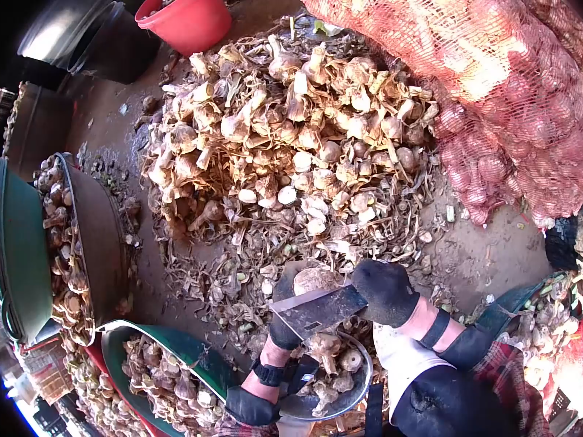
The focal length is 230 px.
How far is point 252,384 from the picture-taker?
0.259m

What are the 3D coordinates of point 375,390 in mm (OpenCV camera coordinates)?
(154, 329, 311)

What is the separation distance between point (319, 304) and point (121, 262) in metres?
0.639

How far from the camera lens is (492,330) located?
29.5 cm

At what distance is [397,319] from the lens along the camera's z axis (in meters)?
0.253

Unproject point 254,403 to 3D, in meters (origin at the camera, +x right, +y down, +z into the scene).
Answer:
(-0.060, 0.267, 0.239)

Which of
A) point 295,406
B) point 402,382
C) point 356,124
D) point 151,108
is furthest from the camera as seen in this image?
point 151,108

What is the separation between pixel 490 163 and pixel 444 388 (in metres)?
0.411

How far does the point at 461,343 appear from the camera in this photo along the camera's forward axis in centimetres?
20.1

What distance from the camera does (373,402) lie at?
0.279m

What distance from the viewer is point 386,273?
257 mm

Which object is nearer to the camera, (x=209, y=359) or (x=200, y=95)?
(x=200, y=95)

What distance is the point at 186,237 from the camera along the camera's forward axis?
1.767ft

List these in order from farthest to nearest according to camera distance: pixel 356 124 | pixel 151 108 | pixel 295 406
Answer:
pixel 151 108 → pixel 295 406 → pixel 356 124

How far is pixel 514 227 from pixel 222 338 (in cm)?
89.3

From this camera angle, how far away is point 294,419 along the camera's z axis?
0.391 m

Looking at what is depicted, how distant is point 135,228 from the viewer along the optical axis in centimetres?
57.2

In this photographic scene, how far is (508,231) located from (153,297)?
1.071 meters

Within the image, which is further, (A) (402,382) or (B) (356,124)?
(B) (356,124)

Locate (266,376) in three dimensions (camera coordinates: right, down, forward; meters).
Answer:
(-0.039, 0.219, 0.254)

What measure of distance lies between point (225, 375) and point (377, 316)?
0.469m

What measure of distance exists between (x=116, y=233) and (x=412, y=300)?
0.721 meters

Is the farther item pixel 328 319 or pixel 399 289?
pixel 399 289
